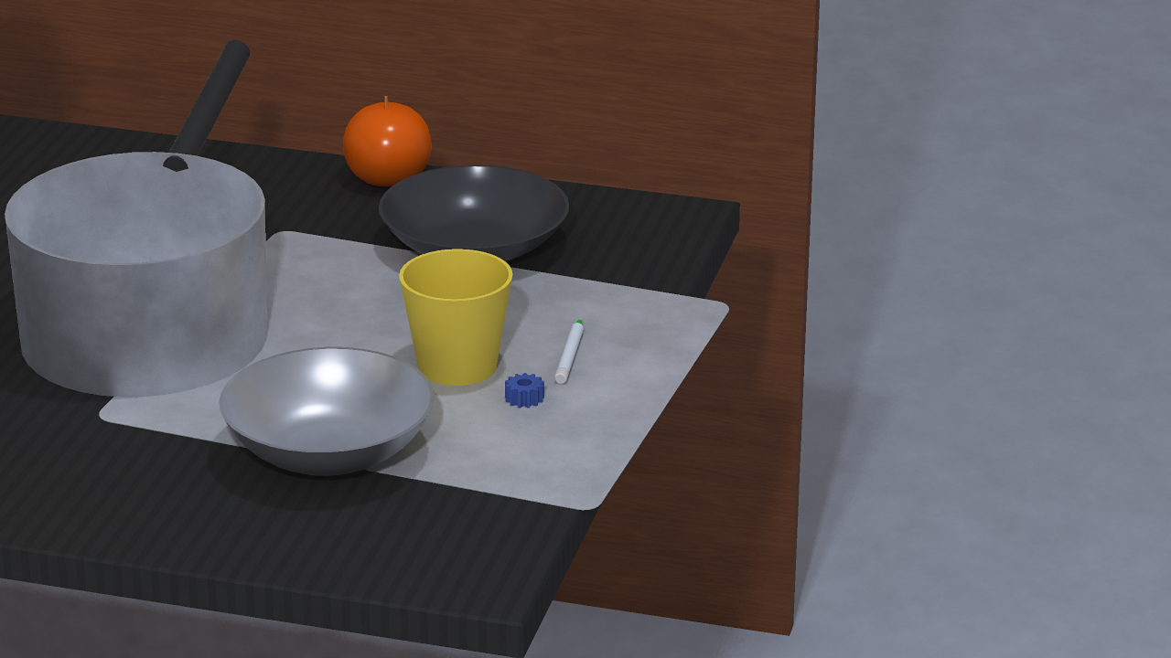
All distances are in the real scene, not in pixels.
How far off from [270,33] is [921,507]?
92.0 cm

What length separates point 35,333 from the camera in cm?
242.4

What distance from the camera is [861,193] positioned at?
4.165 metres

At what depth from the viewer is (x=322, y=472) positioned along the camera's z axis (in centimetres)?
228.2

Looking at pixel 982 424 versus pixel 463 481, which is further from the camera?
pixel 982 424

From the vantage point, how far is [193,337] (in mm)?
2404

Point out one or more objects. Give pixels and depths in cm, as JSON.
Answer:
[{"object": "cup", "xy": [456, 313], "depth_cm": 238.8}, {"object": "pen", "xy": [569, 352], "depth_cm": 246.0}]

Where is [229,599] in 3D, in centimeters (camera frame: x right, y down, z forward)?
(-24.8, 18.8, 219.6)

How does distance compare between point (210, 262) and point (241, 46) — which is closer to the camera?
point (210, 262)

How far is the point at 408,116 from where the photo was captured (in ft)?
8.907

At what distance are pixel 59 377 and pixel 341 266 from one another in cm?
28.8

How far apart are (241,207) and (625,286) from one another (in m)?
0.320

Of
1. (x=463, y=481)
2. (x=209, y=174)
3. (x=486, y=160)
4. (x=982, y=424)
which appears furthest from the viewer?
(x=982, y=424)

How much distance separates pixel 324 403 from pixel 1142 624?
1.197 metres

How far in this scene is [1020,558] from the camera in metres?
3.374

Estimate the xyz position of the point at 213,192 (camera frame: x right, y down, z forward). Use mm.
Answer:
(-298, -110, 2529)

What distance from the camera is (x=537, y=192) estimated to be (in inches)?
105.22

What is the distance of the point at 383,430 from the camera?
235.8 cm
